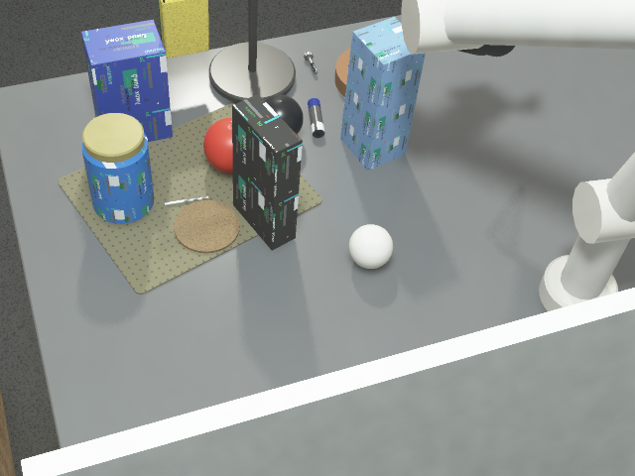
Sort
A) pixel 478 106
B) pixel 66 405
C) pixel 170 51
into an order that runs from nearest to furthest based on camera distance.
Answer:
pixel 66 405 → pixel 170 51 → pixel 478 106

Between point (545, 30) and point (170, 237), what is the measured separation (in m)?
0.56

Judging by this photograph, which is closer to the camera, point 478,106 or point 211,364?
point 211,364

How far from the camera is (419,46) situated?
1.01 meters

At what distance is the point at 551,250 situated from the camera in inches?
49.36

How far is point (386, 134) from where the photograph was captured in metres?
1.28

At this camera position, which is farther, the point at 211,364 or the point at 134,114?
the point at 134,114

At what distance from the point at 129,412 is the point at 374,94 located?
502 mm

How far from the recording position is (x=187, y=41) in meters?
1.32

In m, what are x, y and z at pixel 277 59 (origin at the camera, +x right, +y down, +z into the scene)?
(-0.061, -0.271, 1.428)

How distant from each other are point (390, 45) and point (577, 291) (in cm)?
38.6

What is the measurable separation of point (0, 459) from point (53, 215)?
2.202 ft

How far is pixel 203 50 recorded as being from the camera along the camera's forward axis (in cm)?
134.7

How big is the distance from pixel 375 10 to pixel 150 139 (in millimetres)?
1673

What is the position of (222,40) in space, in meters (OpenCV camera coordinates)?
(-0.274, -0.573, 2.719)

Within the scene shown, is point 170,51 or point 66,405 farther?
point 170,51

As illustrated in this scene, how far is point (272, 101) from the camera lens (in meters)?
1.30

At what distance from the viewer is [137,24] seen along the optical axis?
1239 millimetres

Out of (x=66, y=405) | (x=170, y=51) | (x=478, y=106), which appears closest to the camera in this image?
(x=66, y=405)

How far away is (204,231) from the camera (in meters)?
1.23

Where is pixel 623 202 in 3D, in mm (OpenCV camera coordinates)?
(329, -38, 1008)

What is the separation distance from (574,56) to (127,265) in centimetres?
79.3

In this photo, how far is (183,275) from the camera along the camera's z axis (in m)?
1.19
